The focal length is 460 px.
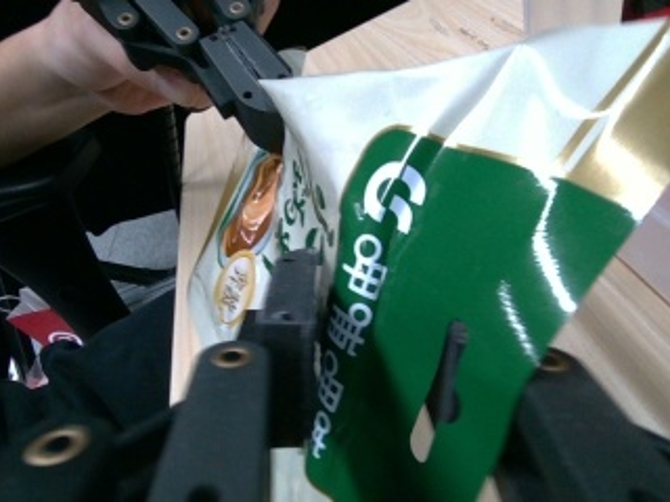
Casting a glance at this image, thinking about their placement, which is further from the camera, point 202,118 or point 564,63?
point 202,118

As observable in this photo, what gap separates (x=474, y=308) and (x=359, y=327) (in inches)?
0.90

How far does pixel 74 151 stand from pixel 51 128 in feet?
0.142

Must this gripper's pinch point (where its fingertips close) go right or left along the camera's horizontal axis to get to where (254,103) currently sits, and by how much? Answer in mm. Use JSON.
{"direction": "left", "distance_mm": 30}

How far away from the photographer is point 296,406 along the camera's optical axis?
79mm

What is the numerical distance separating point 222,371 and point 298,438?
0.021 m

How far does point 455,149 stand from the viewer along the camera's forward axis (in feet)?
0.252

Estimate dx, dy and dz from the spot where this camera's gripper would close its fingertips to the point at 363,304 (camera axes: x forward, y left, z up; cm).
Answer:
(-2.5, -0.1, -0.4)

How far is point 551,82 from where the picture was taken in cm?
7.0

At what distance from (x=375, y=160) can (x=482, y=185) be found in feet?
0.072

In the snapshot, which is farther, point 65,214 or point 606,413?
point 65,214

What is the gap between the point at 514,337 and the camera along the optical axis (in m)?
0.070

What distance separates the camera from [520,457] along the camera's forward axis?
0.068 metres

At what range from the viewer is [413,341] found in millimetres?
80

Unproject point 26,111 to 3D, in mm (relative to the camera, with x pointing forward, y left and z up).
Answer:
(287, 201, 91)

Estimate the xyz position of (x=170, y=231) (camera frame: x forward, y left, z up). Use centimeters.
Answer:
(145.2, 53.2, 6.4)

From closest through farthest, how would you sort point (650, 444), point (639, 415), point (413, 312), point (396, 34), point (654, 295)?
point (650, 444) < point (413, 312) < point (639, 415) < point (654, 295) < point (396, 34)

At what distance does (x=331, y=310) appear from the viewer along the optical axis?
9.3 centimetres

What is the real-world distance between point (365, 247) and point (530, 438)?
0.136 feet

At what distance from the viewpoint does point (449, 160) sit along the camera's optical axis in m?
0.077

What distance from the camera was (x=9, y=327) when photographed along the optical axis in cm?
111.3

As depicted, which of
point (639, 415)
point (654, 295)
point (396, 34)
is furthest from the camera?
point (396, 34)

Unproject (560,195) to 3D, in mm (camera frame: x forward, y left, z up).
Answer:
(67, -33, 8)

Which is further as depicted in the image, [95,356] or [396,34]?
[396,34]

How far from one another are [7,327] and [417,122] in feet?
4.438

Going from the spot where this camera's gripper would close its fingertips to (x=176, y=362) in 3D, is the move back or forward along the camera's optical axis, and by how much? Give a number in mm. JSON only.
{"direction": "forward", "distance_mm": 130}

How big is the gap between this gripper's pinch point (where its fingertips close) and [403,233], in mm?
33
